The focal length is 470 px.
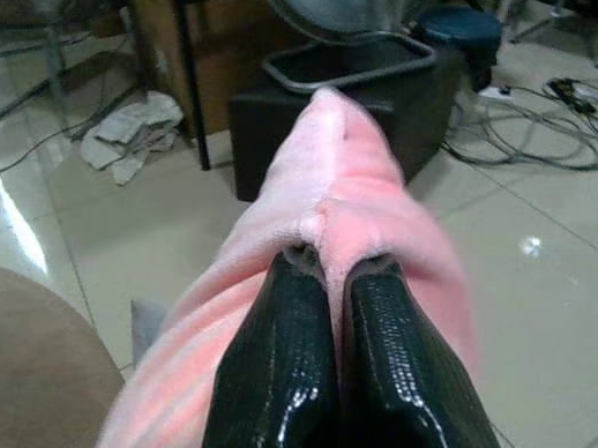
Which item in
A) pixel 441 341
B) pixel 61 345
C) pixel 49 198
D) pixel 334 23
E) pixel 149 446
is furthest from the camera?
pixel 49 198

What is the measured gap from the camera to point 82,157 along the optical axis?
4.411ft

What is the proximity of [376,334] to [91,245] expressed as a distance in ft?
3.786

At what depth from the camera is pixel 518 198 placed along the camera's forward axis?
4.056 feet

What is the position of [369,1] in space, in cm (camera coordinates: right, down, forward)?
(14.7, -46.2, 98.0)

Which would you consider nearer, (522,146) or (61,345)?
(61,345)

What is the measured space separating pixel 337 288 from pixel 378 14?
1.044 m

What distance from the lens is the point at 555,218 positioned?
1.185 metres

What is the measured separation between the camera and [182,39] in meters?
1.086

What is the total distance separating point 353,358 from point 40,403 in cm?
48.7

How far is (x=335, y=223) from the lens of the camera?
92 mm

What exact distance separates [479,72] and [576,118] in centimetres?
41.6

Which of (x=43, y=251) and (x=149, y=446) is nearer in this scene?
(x=149, y=446)

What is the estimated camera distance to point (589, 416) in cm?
84.5

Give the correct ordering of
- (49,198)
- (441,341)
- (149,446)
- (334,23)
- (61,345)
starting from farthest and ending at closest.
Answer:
(49,198), (334,23), (61,345), (149,446), (441,341)

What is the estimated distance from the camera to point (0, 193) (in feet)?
4.058

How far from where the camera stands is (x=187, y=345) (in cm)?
11.3

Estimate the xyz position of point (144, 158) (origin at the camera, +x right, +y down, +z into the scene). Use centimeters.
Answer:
(-43.9, -18.5, 133.4)

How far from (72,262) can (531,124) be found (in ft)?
4.486

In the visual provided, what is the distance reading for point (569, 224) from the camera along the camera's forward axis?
1169 millimetres

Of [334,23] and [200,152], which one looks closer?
[334,23]

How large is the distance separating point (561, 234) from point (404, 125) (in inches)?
18.73

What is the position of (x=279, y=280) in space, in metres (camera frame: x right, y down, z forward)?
(-0.003, 0.009, 0.074)
